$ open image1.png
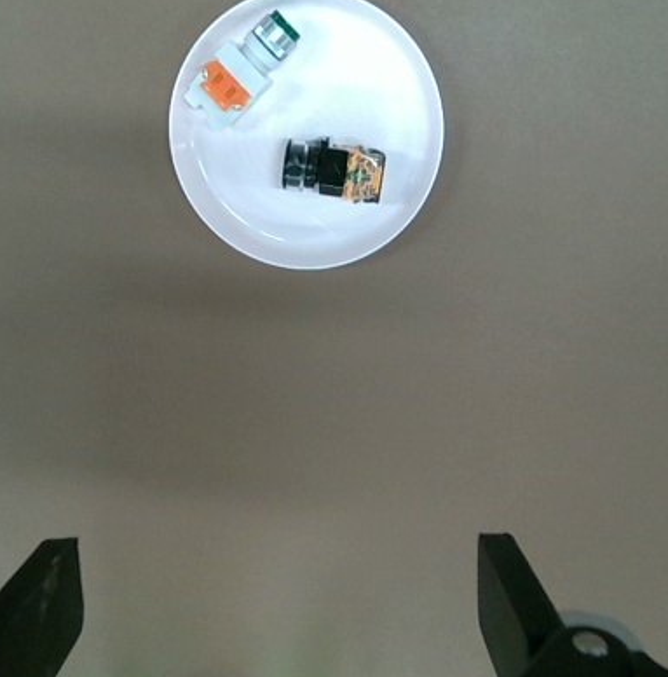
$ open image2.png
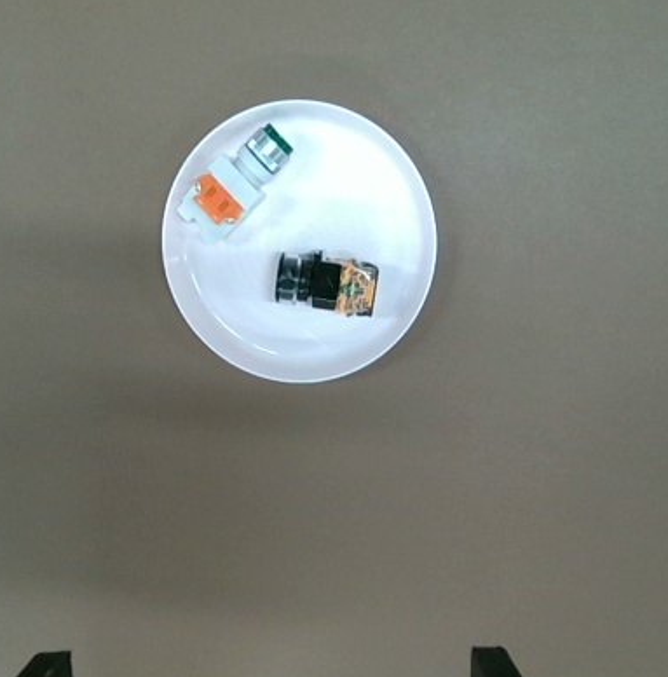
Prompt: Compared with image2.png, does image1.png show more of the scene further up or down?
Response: down

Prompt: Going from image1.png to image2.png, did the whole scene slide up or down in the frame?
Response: down

